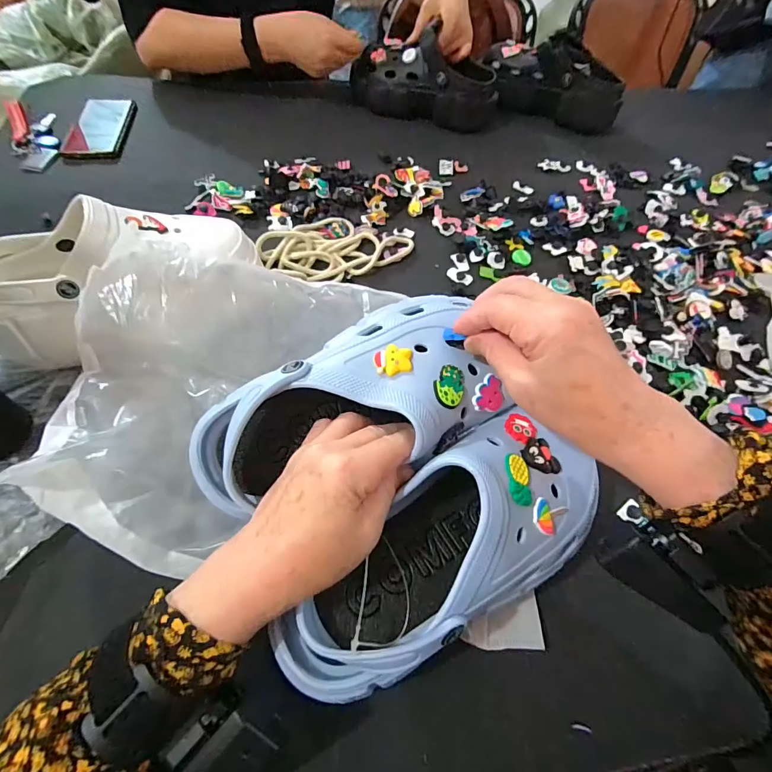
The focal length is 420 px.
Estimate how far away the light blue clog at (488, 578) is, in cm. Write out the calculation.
Edge pixels: (279, 668), (587, 457)
Physical size across the view ≈ 22.9 cm
Size in the image = √((587 - 279)² + (668 - 457)²) = 373 px
Depth = focal length × physical size / size in the image = 420 × 22.9 / 373 = 25.8 cm
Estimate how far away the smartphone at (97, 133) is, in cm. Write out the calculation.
Edge pixels: (60, 155), (134, 102)
Physical size across the view ≈ 13.6 cm
Size in the image = √((134 - 60)² + (155 - 102)²) = 91 px
Depth = focal length × physical size / size in the image = 420 × 13.6 / 91 = 62.8 cm
